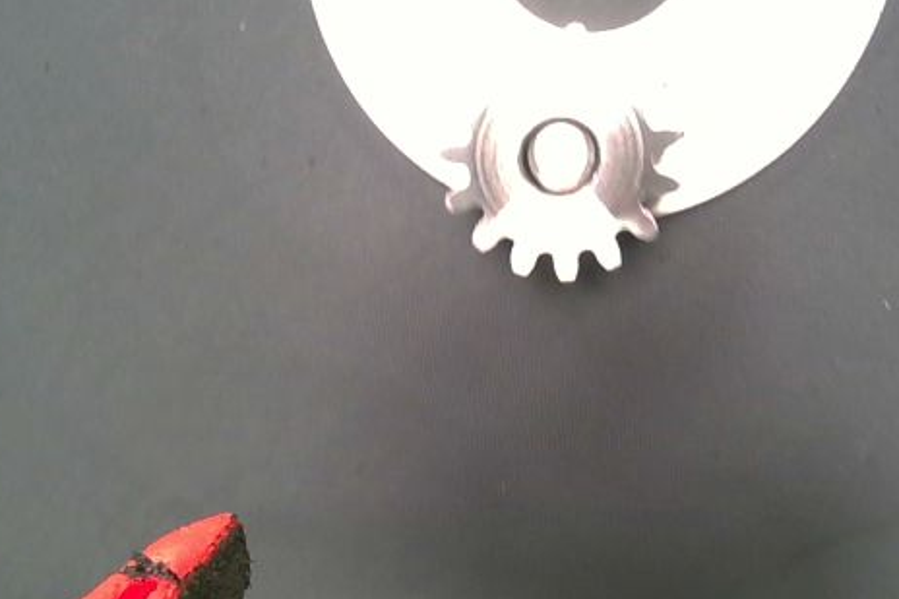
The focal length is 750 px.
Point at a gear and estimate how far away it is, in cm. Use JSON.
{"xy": [564, 181], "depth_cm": 15.2}
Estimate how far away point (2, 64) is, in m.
0.189
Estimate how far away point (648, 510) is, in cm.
20.7
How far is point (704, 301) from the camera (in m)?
0.191
